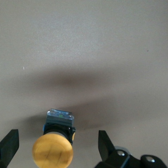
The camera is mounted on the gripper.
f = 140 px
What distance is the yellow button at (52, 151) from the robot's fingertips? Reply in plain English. The yellow button at (52, 151) is 0.042 meters away.
